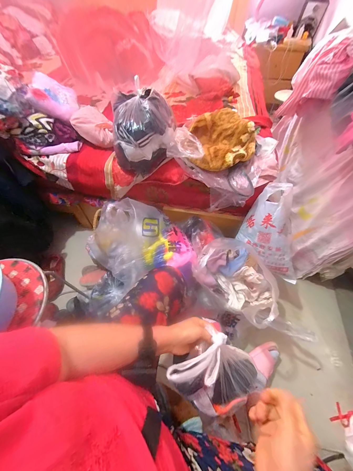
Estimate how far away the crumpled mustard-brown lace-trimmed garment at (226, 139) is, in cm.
68.0
